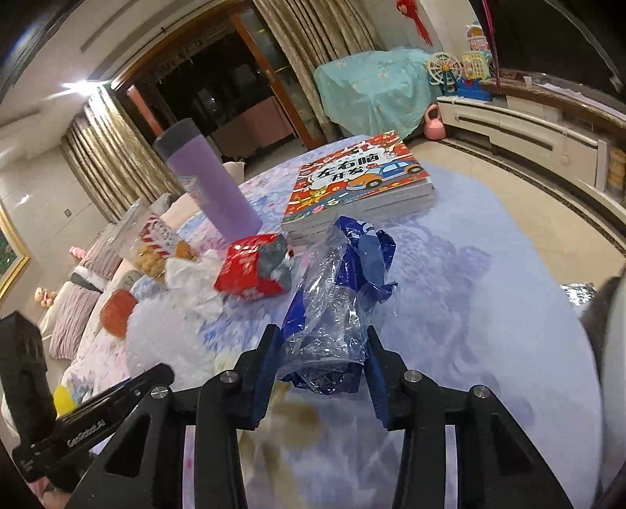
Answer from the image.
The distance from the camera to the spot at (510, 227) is 6 inches.
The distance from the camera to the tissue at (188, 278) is 9 inches.
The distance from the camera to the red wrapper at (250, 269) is 8 inches.
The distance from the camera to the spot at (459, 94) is 41 inches.
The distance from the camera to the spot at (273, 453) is 4 inches.
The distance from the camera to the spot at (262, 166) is 113 inches.
